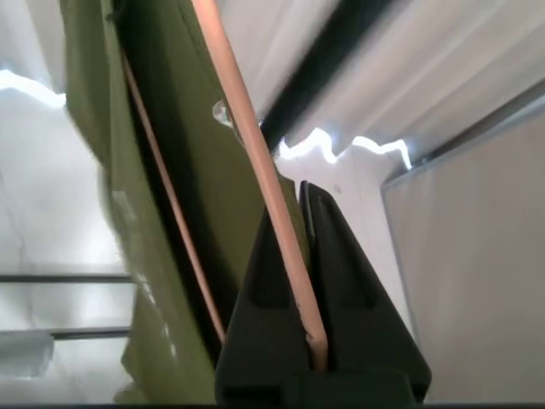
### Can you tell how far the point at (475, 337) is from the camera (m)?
1.156 m

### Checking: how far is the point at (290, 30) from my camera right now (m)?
0.886 m

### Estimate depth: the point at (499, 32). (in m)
0.920 m

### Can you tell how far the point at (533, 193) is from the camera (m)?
1.047 m

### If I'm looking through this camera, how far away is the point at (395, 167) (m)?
1.586 m

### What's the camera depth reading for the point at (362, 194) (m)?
1.518 m

